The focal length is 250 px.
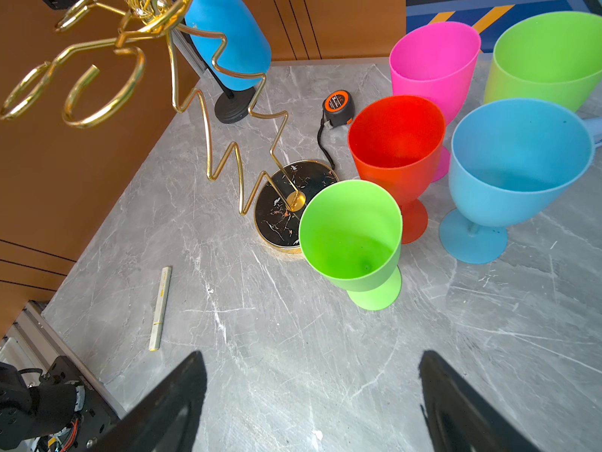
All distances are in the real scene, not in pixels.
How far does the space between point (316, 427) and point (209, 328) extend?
0.206 meters

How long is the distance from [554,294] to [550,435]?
12.4 centimetres

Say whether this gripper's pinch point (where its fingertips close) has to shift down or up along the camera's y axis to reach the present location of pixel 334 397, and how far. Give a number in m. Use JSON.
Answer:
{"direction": "down", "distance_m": 0.142}

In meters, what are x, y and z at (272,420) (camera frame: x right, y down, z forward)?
(-0.034, 0.225, 0.322)

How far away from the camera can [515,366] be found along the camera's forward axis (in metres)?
0.253

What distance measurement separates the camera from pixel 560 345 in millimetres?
246

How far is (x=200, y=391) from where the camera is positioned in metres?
0.092

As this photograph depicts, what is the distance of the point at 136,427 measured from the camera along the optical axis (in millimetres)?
63

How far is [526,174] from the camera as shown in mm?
227

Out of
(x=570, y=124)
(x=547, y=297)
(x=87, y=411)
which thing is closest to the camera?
(x=570, y=124)

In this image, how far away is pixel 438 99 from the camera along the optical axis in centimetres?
24.5

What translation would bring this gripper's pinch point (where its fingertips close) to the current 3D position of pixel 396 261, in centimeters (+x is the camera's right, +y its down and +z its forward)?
(7.2, -2.3, 10.5)

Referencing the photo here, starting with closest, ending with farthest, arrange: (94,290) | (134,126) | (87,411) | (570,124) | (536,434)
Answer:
1. (570,124)
2. (536,434)
3. (87,411)
4. (94,290)
5. (134,126)

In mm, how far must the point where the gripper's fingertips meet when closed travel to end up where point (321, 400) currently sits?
260

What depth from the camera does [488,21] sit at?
402 millimetres

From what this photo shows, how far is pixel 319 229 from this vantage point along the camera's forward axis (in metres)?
0.238

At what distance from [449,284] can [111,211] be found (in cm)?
72.7

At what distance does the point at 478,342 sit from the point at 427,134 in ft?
0.717

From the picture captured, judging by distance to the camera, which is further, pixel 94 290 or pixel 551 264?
pixel 94 290

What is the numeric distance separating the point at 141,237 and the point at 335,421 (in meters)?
0.495

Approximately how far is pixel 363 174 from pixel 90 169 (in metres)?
0.707

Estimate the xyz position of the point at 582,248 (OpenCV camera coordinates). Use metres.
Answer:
(0.316, 0.023, 0.267)

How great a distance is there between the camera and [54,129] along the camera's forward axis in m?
0.575

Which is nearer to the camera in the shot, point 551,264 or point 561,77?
point 561,77

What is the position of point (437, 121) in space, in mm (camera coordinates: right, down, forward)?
(124, -88, 221)

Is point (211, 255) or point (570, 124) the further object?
point (211, 255)

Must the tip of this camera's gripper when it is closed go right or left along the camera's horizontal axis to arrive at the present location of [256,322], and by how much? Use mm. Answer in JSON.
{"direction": "left", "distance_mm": 71}
